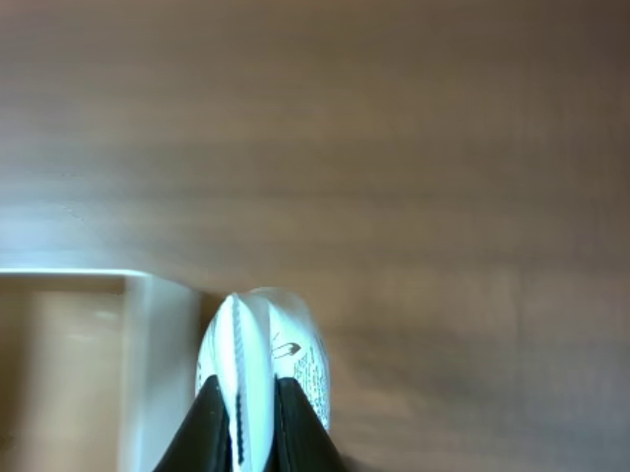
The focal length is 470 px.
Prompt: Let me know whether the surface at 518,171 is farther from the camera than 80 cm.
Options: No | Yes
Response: No

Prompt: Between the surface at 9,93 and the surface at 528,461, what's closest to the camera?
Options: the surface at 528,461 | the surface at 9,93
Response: the surface at 528,461

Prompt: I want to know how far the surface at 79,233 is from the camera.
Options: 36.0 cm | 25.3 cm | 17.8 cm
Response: 36.0 cm

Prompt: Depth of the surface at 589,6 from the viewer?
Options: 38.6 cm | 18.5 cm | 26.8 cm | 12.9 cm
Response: 38.6 cm

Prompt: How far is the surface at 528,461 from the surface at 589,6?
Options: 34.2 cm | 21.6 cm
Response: 34.2 cm

